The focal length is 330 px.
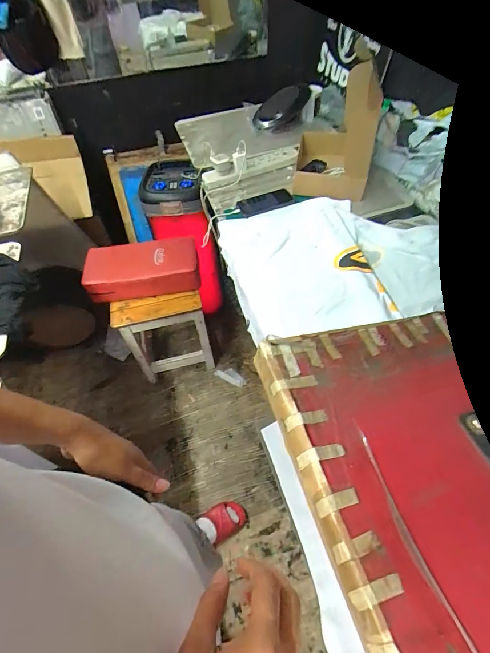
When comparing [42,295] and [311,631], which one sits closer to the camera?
[311,631]

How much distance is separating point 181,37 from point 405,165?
1993 millimetres

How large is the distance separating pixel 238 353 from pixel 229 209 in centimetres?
80.3

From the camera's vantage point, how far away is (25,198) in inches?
43.69

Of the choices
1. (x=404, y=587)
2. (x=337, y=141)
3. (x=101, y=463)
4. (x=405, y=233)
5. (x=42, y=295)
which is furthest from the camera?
(x=42, y=295)

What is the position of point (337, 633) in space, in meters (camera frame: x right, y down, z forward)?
(0.100, 0.333, 0.359)

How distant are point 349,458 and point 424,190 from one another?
0.909 meters

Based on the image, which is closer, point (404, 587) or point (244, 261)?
point (404, 587)

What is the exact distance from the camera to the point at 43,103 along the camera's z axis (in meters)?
1.307

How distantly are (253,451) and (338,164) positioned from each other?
1092 mm

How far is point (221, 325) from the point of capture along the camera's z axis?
1711 mm

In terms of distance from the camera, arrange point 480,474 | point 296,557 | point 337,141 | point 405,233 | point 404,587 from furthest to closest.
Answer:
point 296,557 > point 337,141 > point 405,233 > point 480,474 > point 404,587

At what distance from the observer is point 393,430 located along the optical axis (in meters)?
0.321

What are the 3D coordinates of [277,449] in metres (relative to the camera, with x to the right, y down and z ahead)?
(0.047, 0.176, 0.474)

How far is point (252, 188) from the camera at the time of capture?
106.0 cm

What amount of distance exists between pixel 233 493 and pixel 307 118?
4.749 feet

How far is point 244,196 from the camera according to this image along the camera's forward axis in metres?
1.052

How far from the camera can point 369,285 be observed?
760mm

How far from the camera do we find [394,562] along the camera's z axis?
0.804ft

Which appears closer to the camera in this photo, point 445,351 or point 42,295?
point 445,351

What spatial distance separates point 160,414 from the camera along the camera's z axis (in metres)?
1.457

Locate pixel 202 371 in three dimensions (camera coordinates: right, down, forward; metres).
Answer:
(-0.200, 0.213, 1.554)

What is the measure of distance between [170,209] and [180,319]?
0.410 m
